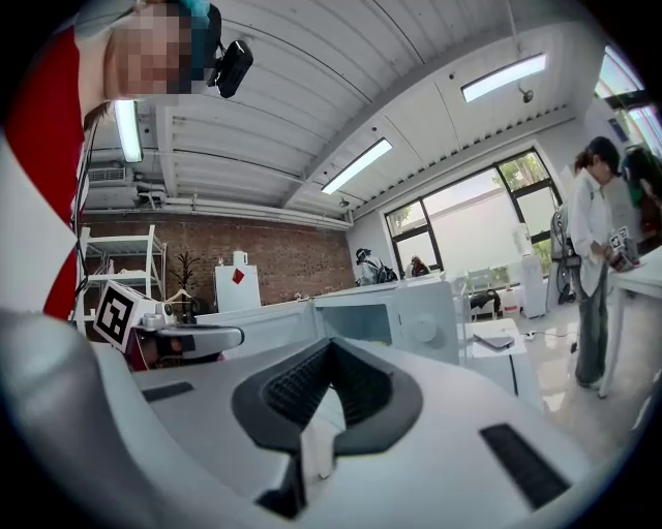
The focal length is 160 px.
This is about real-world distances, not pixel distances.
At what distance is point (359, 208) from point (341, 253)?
1151 millimetres

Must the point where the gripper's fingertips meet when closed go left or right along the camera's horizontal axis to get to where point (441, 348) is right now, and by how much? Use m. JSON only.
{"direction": "right", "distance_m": 0.171}

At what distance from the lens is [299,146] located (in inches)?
64.48

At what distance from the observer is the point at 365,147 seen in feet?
5.890

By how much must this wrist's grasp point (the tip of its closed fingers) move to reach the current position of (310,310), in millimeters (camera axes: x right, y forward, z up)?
(-55, 357, -96)

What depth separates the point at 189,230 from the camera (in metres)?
1.800

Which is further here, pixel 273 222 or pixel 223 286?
pixel 273 222

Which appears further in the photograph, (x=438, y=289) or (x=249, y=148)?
(x=249, y=148)

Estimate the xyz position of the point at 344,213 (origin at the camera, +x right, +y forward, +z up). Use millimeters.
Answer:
(339, 3693, 1190)

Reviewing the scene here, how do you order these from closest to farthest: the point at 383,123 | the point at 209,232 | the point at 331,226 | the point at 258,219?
the point at 383,123 < the point at 209,232 < the point at 258,219 < the point at 331,226

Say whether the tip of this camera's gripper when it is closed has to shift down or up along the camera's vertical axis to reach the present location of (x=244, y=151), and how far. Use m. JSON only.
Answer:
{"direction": "up", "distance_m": 1.382}

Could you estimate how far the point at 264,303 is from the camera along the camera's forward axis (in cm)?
231.8

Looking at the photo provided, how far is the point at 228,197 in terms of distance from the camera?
2.228 metres

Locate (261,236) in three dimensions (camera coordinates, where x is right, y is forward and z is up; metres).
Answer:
(-1.208, 2.542, 0.449)

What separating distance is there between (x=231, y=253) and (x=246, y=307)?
3.353 ft

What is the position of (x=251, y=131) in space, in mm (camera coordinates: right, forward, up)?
(-851, 1276, 1404)

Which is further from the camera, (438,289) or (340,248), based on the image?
(340,248)

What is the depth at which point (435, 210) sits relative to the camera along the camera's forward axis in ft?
8.274

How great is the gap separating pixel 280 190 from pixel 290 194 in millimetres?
200

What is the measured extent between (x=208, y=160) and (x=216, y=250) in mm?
1256

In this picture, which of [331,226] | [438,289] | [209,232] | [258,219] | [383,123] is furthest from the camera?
[331,226]

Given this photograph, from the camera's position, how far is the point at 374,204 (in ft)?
10.350

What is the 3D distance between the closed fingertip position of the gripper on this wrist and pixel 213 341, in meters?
0.141

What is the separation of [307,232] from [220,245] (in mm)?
1676

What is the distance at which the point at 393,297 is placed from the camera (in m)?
0.265

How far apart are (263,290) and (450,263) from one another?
10.655 ft

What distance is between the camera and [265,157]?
168.0cm
